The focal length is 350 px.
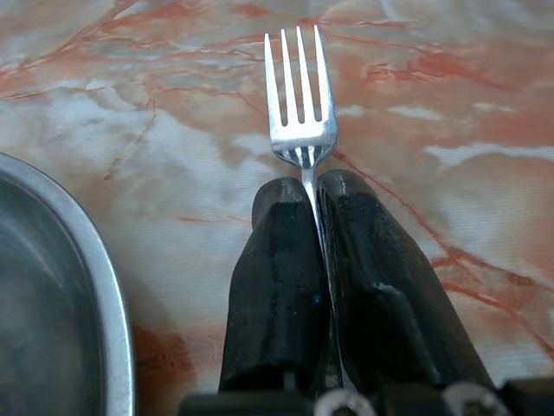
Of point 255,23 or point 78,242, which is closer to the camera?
point 78,242

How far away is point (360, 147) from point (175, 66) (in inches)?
4.85

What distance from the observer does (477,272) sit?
0.11 meters

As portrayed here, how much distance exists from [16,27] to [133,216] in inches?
8.93

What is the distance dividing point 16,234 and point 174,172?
0.06 meters

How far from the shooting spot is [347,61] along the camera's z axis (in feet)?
0.64

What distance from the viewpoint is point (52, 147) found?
162 millimetres

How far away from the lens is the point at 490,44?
0.20 m

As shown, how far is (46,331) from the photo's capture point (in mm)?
99

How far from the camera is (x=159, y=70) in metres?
0.20

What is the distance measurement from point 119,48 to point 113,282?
19.1 cm

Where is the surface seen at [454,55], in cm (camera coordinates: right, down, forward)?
(9.8, -8.3, 19.5)

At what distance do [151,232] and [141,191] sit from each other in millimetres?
23

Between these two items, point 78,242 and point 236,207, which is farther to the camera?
point 236,207

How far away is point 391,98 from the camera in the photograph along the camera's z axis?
17.2 centimetres

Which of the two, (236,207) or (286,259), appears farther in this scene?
(236,207)

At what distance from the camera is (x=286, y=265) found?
6.5 centimetres

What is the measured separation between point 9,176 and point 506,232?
6.58 inches

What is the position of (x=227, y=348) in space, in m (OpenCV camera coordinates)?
(-0.009, 0.025, 0.062)

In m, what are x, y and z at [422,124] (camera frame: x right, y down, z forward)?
(0.065, -0.037, 0.159)

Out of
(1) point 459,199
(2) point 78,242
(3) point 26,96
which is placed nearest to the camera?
(2) point 78,242

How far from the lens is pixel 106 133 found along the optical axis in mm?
167

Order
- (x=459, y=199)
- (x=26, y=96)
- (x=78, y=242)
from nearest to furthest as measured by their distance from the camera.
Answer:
(x=78, y=242) < (x=459, y=199) < (x=26, y=96)
